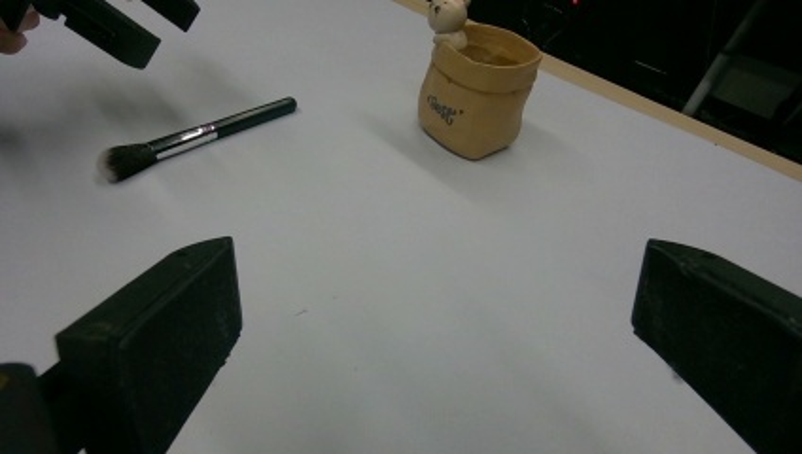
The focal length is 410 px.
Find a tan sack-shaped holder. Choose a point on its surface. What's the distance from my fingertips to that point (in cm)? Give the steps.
Where the fingertips would meet: at (432, 257), depth ≈ 11.2 cm
Tan sack-shaped holder: at (479, 76), depth ≈ 27.3 cm
Forward = object depth - fingertip depth = 27.3 - 11.2 = 16.1 cm
Right of the fingertips ≈ 4.4 cm
Down from the fingertips ≈ -10.9 cm
Straight-line distance = sqrt(forward^2 + right^2 + down^2) = sqrt(16.1^2 + 4.4^2 + (-10.9)^2) = 19.9 cm
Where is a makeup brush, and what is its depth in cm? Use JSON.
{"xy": [125, 159], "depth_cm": 26.7}
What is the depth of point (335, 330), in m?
0.21
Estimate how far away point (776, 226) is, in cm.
29.8
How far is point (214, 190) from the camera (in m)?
0.27
